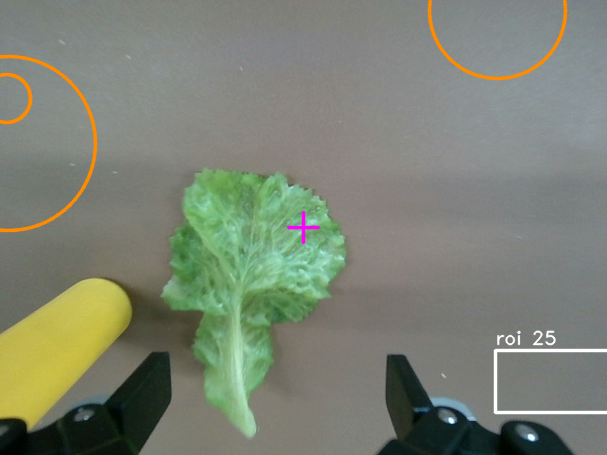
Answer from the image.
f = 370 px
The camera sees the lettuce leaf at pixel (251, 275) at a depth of 23 cm.
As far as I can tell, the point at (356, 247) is 25 cm from the camera.
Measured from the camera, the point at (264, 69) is 22 cm away.
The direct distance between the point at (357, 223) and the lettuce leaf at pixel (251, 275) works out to 8 cm.
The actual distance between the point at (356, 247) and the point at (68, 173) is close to 20 cm.
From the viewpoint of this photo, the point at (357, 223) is 24 cm away.
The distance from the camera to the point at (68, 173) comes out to 24 cm.
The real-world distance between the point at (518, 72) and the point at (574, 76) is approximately 3 cm.
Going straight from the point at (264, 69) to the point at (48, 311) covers 19 cm.
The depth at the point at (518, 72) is 22 cm.
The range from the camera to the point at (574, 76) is 22 cm.
